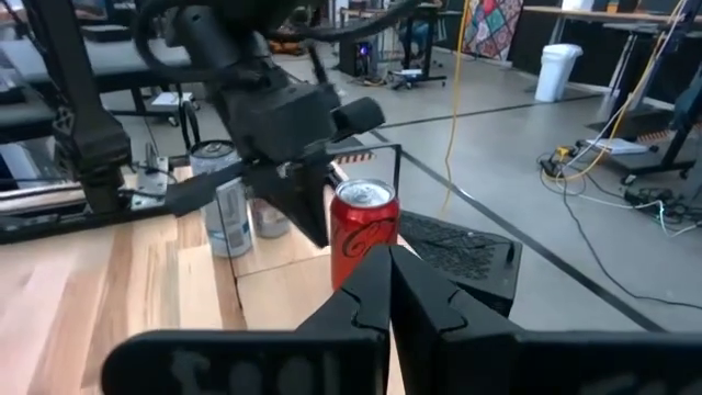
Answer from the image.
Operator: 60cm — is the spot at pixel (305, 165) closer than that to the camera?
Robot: Yep.
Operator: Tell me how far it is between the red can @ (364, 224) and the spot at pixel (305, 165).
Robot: Estimated: 7.5cm.
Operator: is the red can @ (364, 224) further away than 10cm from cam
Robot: Yep.
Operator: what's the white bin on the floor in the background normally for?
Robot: It's normally used for holding trash.
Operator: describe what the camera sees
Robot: A black gripper points at a red can near the edge of a wooden tabletop, with another black robot arm, silver cans and a cluttered workspace behind it.
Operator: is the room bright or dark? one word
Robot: Bright
